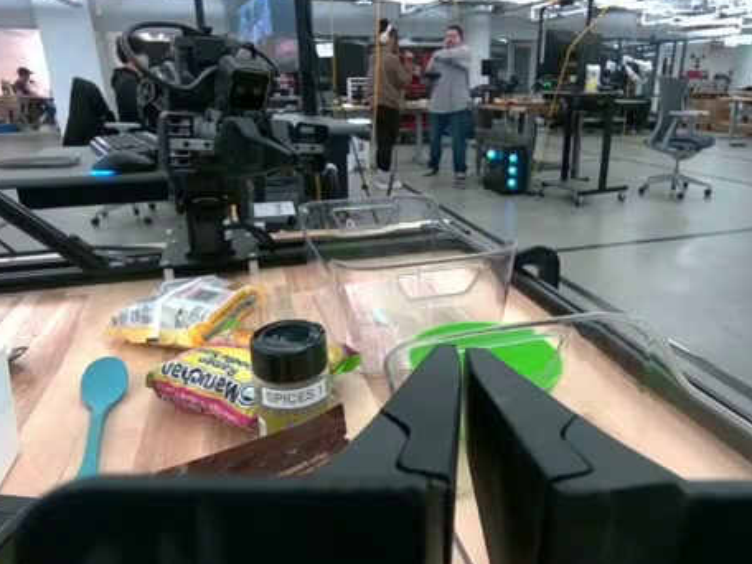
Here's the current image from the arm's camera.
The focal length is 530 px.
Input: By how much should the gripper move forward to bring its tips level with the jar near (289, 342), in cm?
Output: 17.8
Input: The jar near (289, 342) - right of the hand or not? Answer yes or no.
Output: no
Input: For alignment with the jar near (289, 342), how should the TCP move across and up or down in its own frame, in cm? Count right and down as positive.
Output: (-8.1, 8.6)
